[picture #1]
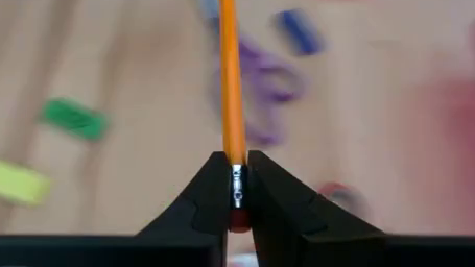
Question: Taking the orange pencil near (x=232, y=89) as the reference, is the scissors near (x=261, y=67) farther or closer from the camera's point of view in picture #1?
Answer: Farther

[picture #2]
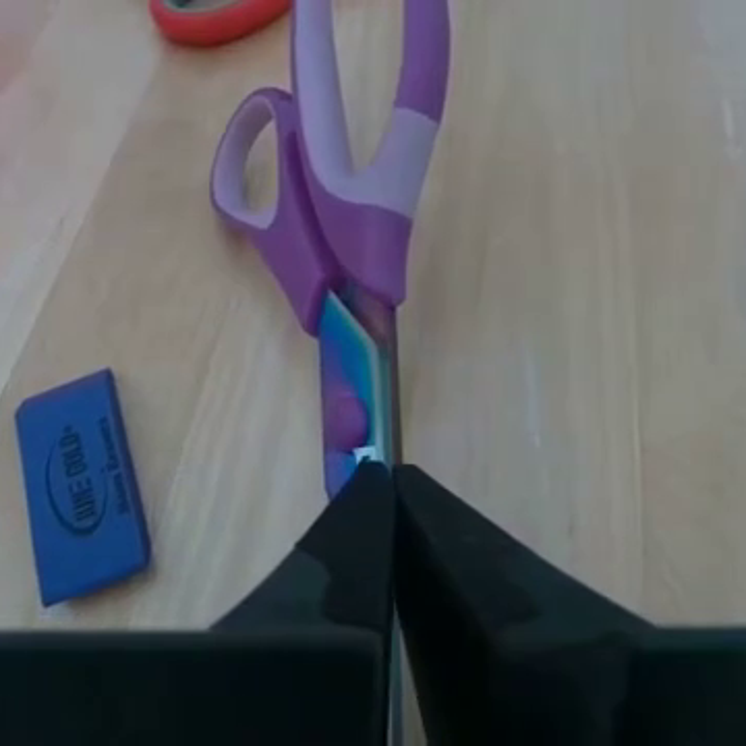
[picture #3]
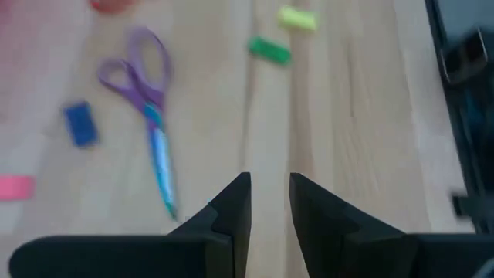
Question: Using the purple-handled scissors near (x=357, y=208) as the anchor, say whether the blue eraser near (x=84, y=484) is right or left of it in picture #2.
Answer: Left

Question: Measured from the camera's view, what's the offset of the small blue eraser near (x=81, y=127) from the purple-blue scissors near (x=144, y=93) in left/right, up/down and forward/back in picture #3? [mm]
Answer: Left 56 millimetres; down 35 millimetres; back 14 millimetres

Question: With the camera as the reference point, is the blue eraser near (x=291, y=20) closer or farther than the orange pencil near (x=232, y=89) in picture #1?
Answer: Farther

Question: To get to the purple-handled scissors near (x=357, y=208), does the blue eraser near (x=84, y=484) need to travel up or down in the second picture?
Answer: Up

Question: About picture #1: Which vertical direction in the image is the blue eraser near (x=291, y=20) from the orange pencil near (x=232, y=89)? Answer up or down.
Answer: Up

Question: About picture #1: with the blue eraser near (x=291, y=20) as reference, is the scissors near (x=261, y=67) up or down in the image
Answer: Down

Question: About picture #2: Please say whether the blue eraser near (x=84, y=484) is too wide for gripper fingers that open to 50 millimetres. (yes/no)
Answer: No

